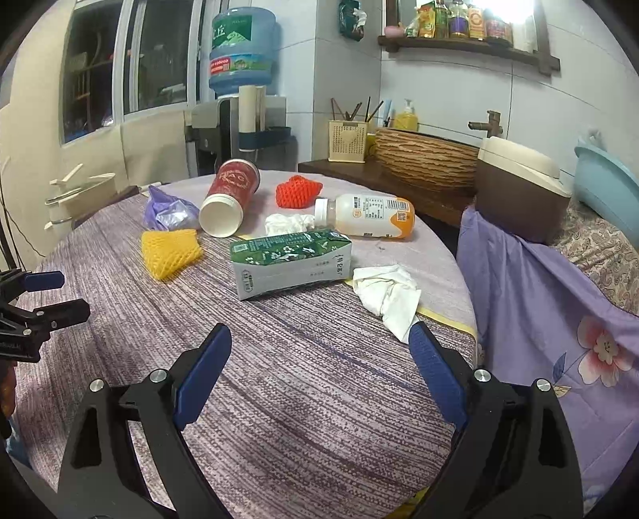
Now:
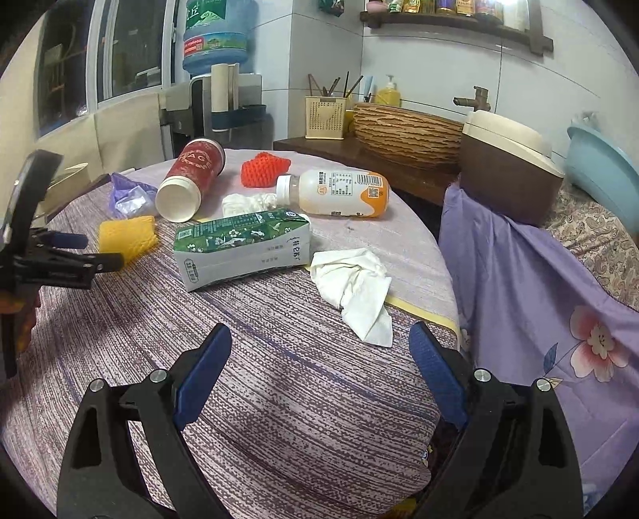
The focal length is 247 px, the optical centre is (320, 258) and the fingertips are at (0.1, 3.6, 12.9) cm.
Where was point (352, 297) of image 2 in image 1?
[390, 306]
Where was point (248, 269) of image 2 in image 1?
[298, 282]
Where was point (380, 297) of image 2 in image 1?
[412, 306]
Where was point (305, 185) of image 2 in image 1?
[341, 208]
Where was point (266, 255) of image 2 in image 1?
[314, 269]
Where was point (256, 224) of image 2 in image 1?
[307, 242]
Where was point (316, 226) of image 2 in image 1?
[353, 246]
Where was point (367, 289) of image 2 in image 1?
[401, 300]
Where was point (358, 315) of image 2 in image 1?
[396, 321]
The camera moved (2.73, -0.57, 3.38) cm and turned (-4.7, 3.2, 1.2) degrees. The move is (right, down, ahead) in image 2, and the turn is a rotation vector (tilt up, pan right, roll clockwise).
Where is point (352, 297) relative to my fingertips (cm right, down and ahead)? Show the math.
Same point in image 1: (390, 306)
Lens distortion: too large to triangulate
Depth by eye ≈ 18.6 cm
Right of the camera = (x - centre x) * depth / focal length = (352 - 320) * 18.6 / 247 = 2.4 cm
Down from the camera = (y - centre y) * depth / focal length = (297 - 258) * 18.6 / 247 = 2.9 cm
From the fingertips = (right, down, depth) - fingertips = (2.4, 2.9, 18.6) - (0.1, 3.6, 12.9) = (2.3, -0.7, 5.7) cm
Would closing now pinch that exact spot? no
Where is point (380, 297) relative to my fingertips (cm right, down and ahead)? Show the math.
Same point in image 1: (412, 306)
Lens distortion: too large to triangulate
Depth by eye ≈ 18.5 cm
Right of the camera = (x - centre x) * depth / focal length = (380 - 320) * 18.5 / 247 = 4.5 cm
Down from the camera = (y - centre y) * depth / focal length = (297 - 258) * 18.5 / 247 = 2.9 cm
From the fingertips = (right, down, depth) - fingertips = (4.5, 2.9, 18.5) - (0.1, 3.6, 12.9) = (4.4, -0.7, 5.6) cm
Would closing now pinch that exact spot? no
